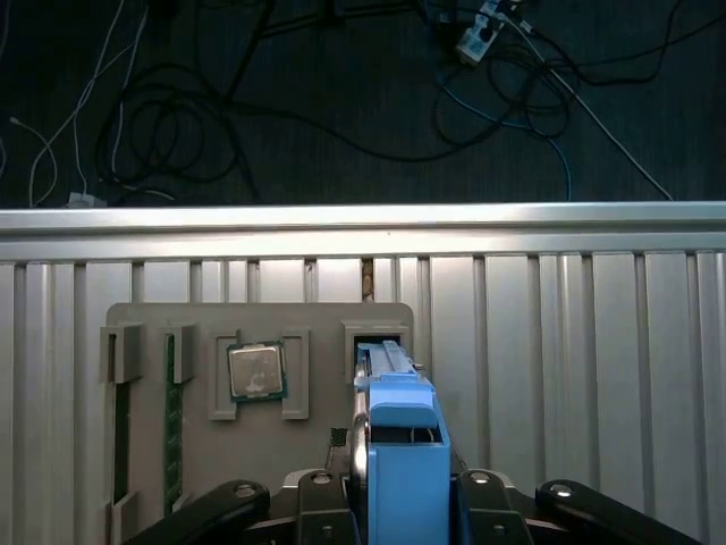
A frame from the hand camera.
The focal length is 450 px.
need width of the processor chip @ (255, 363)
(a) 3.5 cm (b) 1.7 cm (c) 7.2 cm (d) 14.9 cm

a

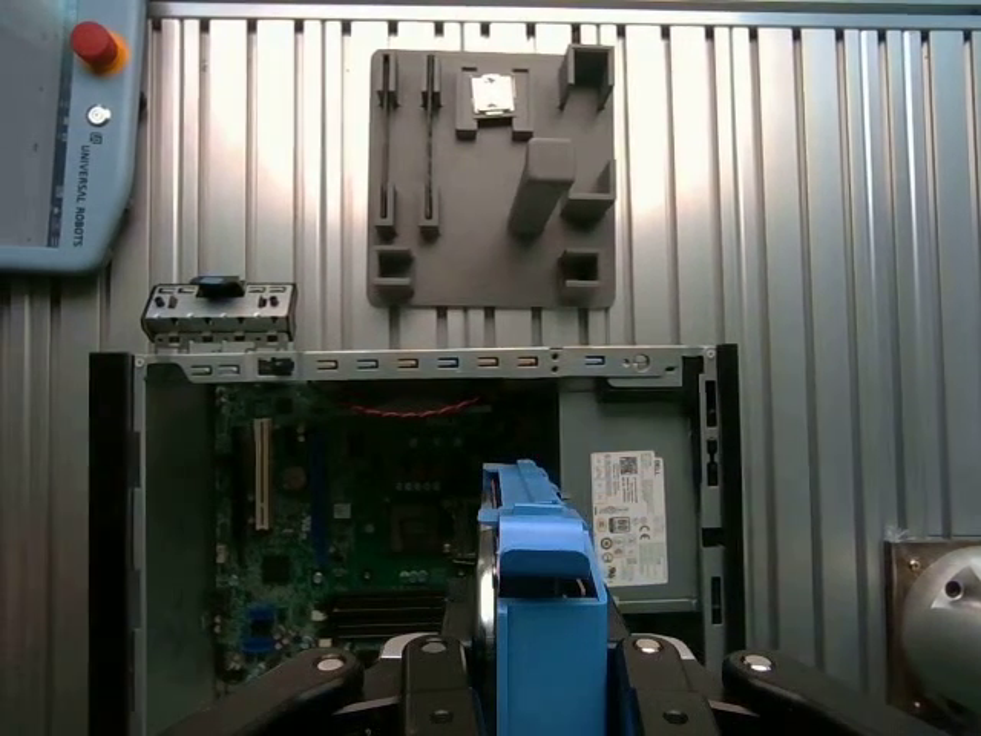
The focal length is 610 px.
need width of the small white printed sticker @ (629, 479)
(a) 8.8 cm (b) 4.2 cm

b

